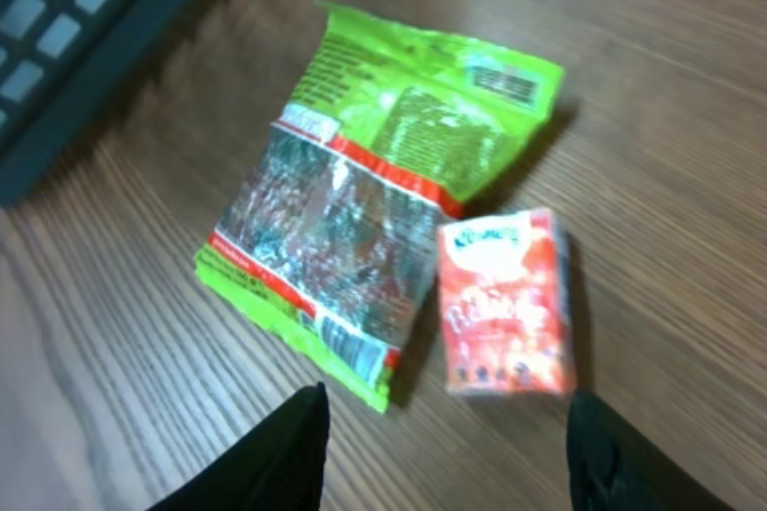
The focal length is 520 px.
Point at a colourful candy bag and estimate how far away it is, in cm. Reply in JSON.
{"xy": [417, 109], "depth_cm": 25.3}
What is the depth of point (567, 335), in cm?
20.3
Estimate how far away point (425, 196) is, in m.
0.235
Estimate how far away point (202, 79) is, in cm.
34.2
